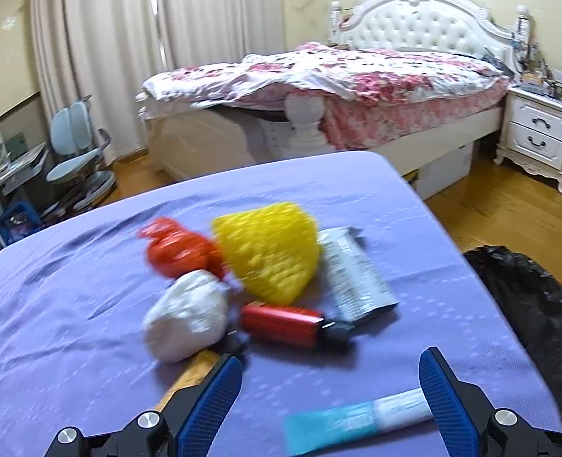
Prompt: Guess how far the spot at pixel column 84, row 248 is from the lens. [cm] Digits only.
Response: 33.6

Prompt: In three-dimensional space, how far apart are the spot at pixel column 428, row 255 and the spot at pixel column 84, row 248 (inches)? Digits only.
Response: 15.0

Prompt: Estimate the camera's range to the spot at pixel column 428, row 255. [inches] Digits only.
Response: 8.8

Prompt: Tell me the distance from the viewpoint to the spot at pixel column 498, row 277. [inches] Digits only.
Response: 14.1

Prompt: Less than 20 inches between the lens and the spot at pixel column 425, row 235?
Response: Yes

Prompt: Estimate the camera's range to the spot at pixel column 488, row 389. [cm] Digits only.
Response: 12.5

